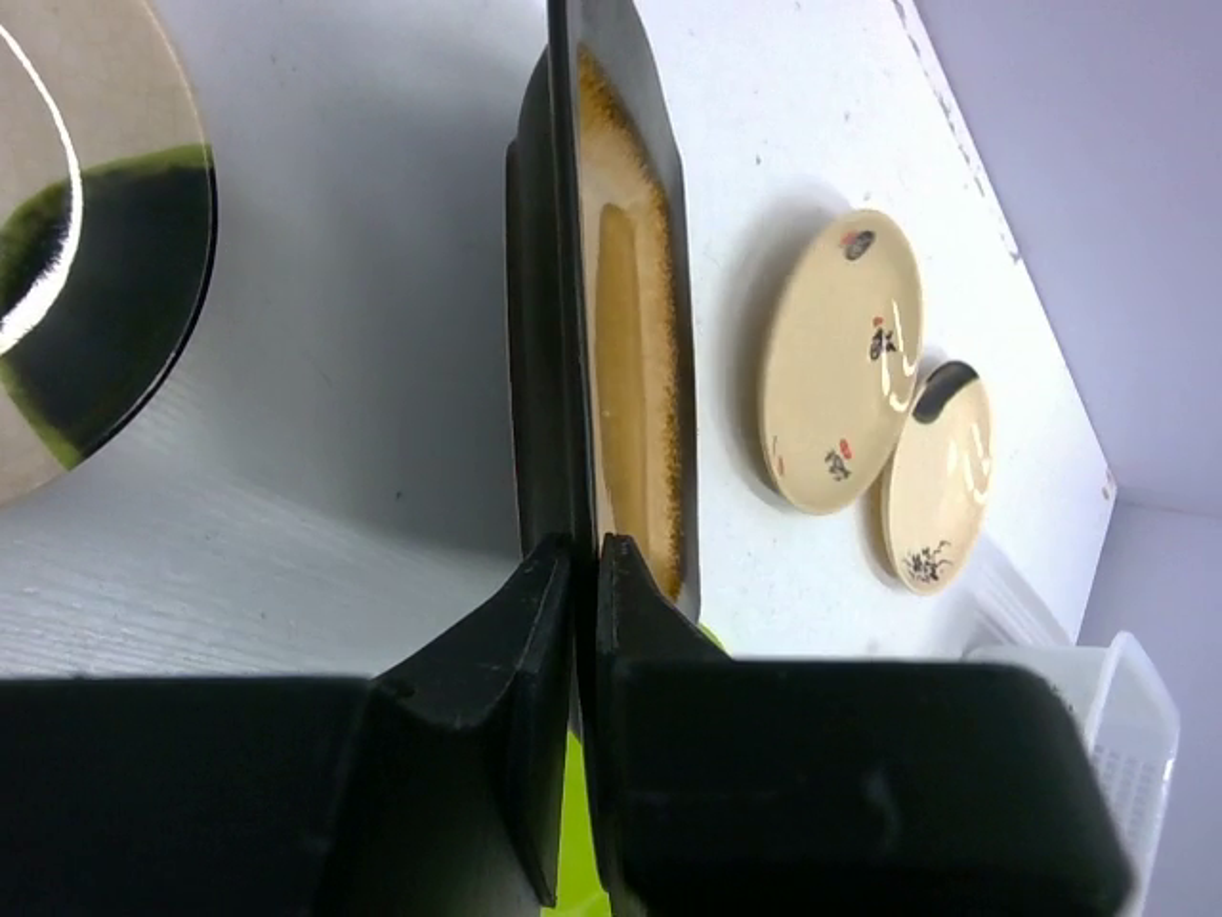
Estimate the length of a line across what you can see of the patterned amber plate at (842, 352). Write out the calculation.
Physical size ≈ 15.5 cm
Edges: (814, 513), (867, 210)
Size in pixels = √((867 - 814)² + (513 - 210)²) = 308 px
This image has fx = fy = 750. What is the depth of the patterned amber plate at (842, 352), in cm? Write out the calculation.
Depth = focal length · physical size / size in pixels = 750 · 15.5 / 308 = 37.7 cm
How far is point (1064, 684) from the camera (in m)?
0.502
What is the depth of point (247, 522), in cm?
20.1
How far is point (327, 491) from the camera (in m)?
0.215
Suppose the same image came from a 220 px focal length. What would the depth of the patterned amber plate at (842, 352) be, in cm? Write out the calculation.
Depth = focal length · physical size / size in pixels = 220 · 15.5 / 308 = 11.1 cm
